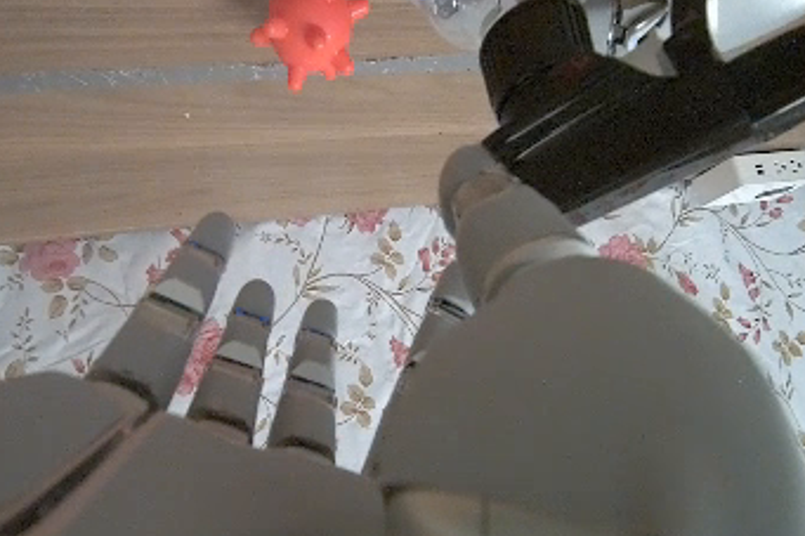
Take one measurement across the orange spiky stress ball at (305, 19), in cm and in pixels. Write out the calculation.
True span ≈ 4.9 cm
Endpoints: (268, 11), (353, 31)
Apparent span = √((353 - 268)² + (31 - 11)²) = 87 px
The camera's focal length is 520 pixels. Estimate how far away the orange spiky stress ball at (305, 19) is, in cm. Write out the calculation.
Depth = focal length × true span / apparent span = 520 × 4.9 / 87 = 29.3 cm
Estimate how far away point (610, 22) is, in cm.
19.9
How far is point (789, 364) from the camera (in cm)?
79.0
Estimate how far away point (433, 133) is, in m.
0.524
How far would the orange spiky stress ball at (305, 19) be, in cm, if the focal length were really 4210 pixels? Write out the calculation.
Depth = focal length × true span / apparent span = 4210 × 4.9 / 87 = 237.1 cm
